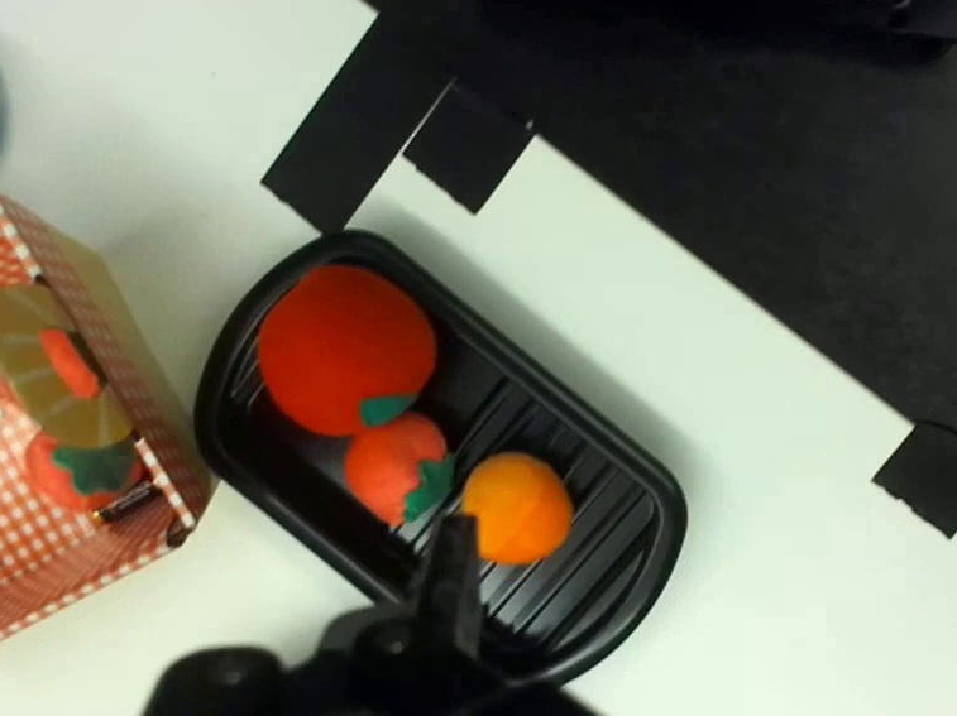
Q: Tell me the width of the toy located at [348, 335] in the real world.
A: 7.9 cm
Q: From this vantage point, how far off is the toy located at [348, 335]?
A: 41.8 cm
